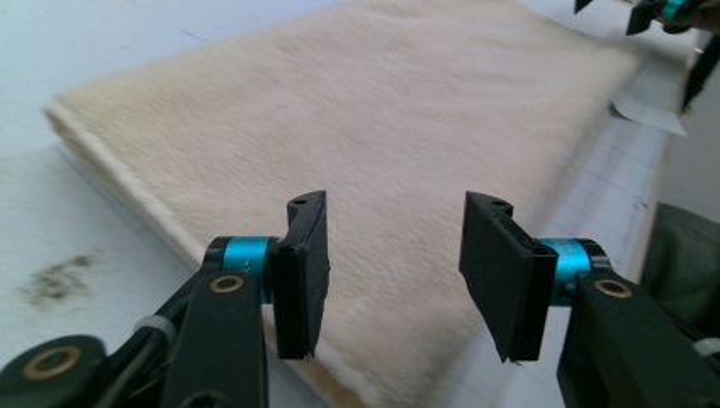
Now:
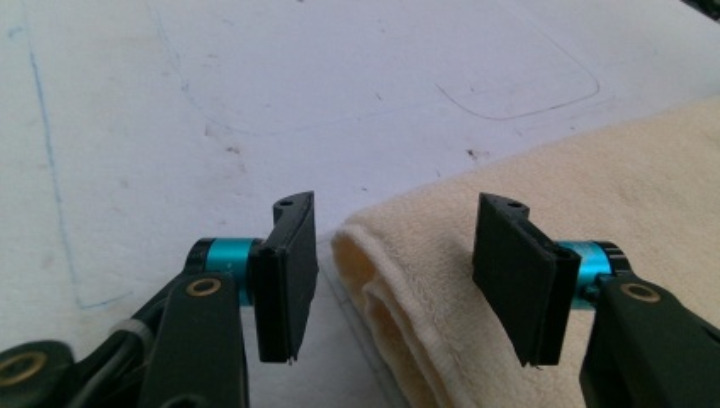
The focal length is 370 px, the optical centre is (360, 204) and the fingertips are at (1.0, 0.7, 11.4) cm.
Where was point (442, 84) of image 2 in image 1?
[187, 28]
